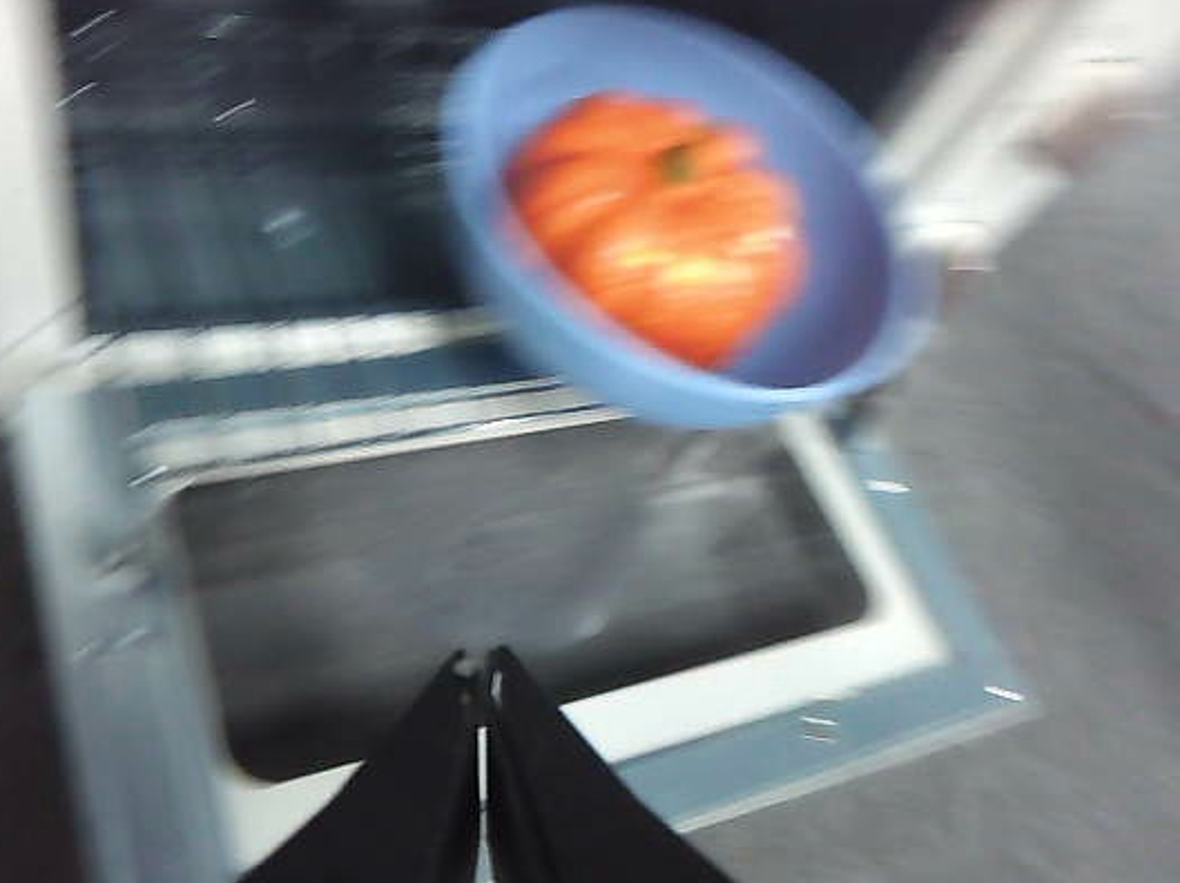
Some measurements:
The orange pumpkin seen at (652, 204) is approximately 8 cm in width.
The scene depth at the blue bowl seen at (855, 324) is 29 cm.
